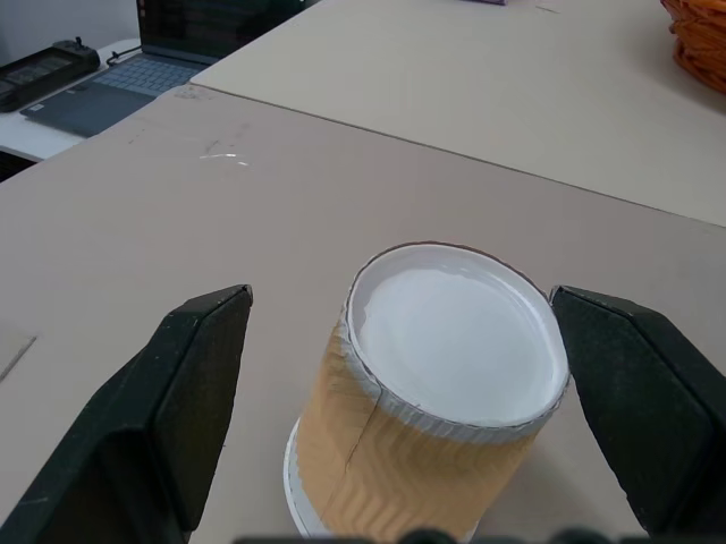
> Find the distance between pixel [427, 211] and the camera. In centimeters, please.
It's about 25.7 cm away.
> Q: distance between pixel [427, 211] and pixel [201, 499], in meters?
Just about 0.207 m.
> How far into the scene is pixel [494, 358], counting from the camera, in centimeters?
Depth: 9.3 cm.
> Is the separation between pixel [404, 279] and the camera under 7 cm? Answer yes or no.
no
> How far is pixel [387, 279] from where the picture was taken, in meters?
I'd say 0.110 m.
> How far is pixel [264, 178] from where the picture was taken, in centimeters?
I'd say 27.9 cm.
